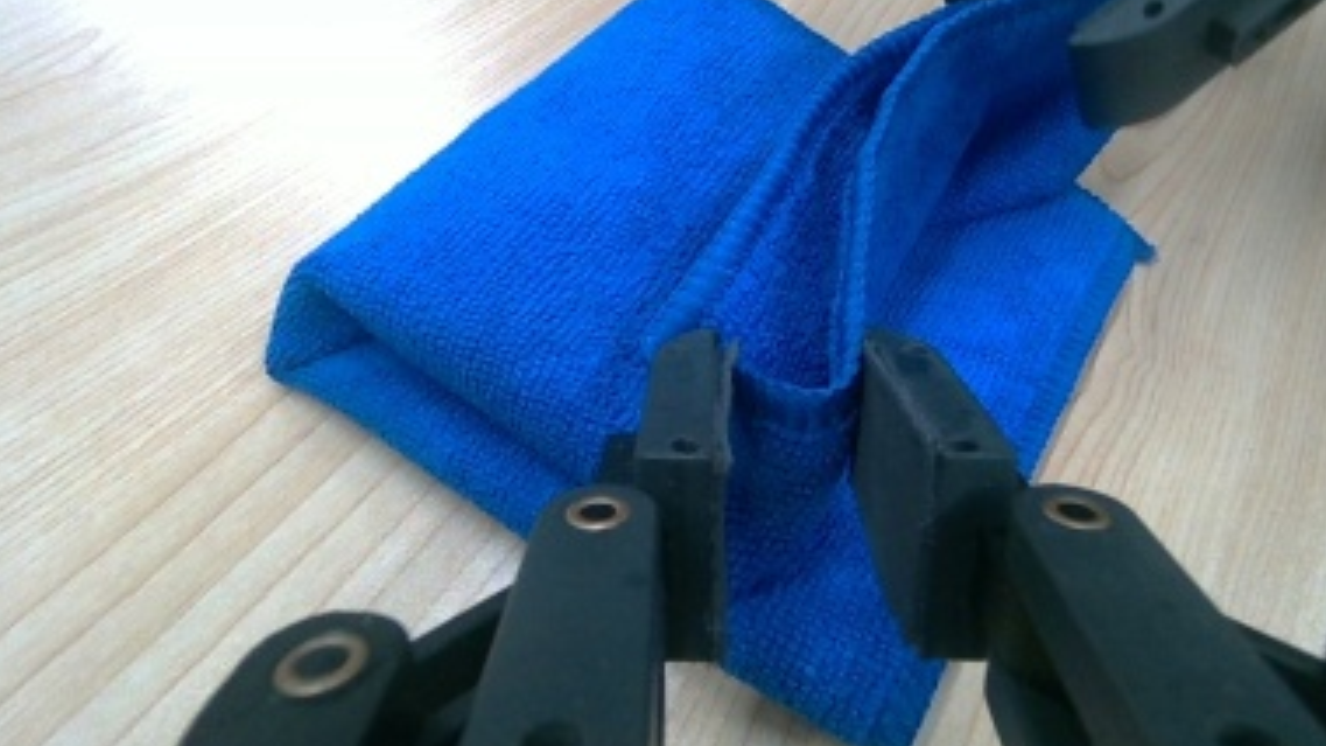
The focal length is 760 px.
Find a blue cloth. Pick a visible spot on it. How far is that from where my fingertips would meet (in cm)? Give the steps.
Where the fingertips would meet: pixel (780, 393), depth ≈ 11.2 cm
Blue cloth: pixel (778, 190), depth ≈ 12.8 cm
Forward = object depth - fingertip depth = 12.8 - 11.2 = 1.6 cm
Right of the fingertips ≈ 0.1 cm
Down from the fingertips ≈ -3.3 cm
Straight-line distance = √(forward² + right² + down²) = √(1.6² + 0.1² + (-3.3)²) = 3.7 cm
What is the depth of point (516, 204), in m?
0.155
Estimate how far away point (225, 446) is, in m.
0.148
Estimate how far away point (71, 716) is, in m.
0.119
